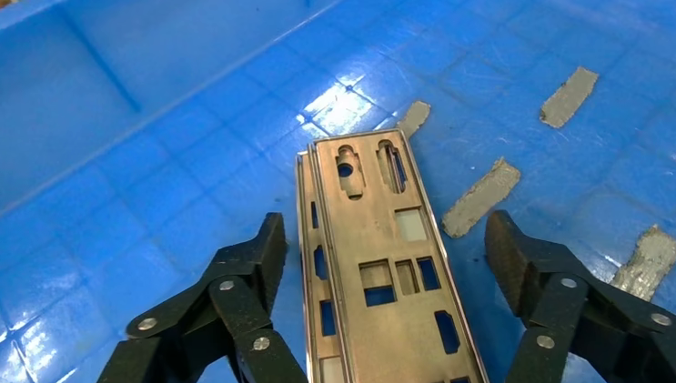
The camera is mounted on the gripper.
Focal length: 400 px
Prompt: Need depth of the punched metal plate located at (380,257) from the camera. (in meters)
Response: 0.16 meters

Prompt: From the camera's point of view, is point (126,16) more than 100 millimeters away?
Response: yep

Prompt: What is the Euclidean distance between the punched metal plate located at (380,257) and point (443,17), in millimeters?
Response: 163 millimeters

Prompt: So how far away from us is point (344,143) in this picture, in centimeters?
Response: 19 centimeters

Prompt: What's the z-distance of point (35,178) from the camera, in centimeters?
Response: 20 centimeters

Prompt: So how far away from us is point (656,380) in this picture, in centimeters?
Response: 8 centimeters

